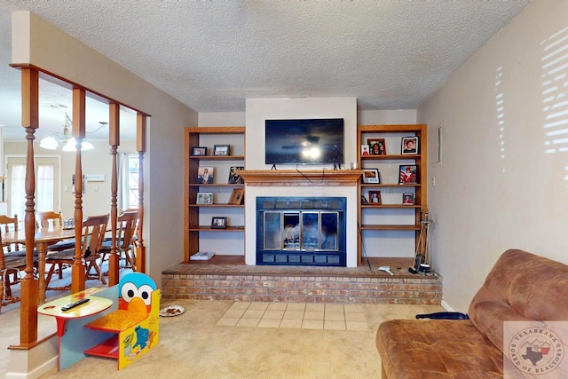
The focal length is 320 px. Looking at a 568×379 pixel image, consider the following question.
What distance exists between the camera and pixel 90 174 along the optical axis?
269 inches

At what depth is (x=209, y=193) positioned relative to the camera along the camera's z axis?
482 centimetres

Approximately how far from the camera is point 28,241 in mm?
2168

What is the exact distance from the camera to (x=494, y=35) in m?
2.41

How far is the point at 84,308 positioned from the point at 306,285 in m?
2.21

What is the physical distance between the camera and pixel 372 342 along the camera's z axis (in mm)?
2691

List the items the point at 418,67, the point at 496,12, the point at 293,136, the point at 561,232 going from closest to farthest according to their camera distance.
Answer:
the point at 561,232 → the point at 496,12 → the point at 418,67 → the point at 293,136

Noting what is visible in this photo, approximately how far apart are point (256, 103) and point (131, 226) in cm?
235

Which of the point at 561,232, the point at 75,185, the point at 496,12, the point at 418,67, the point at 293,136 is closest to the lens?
the point at 561,232

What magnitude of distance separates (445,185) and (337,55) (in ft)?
6.14

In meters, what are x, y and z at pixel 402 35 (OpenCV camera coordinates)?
(0.91, -1.18, 2.44)

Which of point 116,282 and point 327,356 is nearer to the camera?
point 327,356

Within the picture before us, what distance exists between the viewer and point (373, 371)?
7.35 ft

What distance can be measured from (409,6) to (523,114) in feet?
3.36

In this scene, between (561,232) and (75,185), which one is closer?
(561,232)

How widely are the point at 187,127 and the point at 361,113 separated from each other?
254cm

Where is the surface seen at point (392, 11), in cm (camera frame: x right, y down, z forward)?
(72, -118, 211)

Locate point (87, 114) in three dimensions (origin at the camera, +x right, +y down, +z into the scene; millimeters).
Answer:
(-2973, -1141, 4809)

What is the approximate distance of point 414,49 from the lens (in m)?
2.67

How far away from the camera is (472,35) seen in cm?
243

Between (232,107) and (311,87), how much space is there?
4.71 feet

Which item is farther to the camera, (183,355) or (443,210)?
(443,210)

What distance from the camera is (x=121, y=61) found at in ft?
9.64
